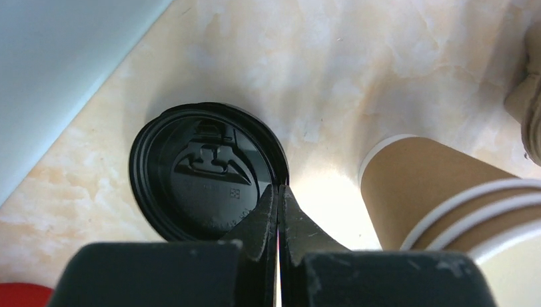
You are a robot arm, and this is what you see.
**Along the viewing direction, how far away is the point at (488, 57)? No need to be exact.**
18 centimetres

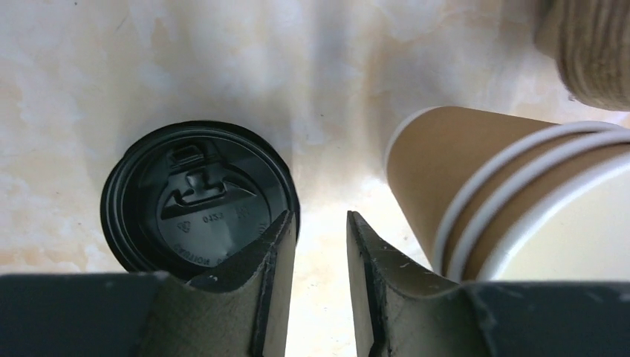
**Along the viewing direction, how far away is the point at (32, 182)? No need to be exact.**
17 centimetres

